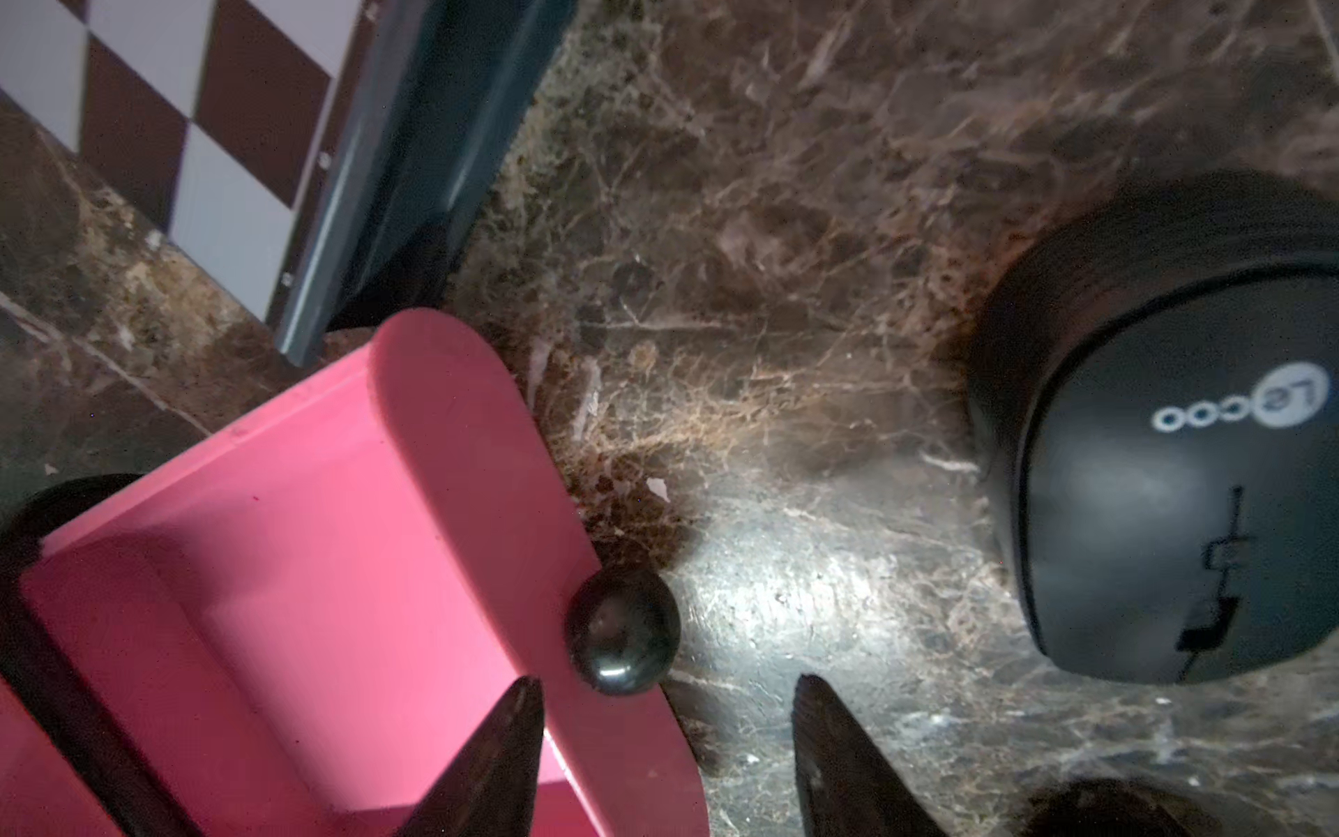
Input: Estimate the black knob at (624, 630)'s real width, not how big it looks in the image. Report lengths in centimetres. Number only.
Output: 3.0
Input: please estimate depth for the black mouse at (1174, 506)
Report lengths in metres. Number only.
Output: 0.080
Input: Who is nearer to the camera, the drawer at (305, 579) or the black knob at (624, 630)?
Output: black knob
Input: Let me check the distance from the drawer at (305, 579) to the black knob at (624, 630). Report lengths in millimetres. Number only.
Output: 136
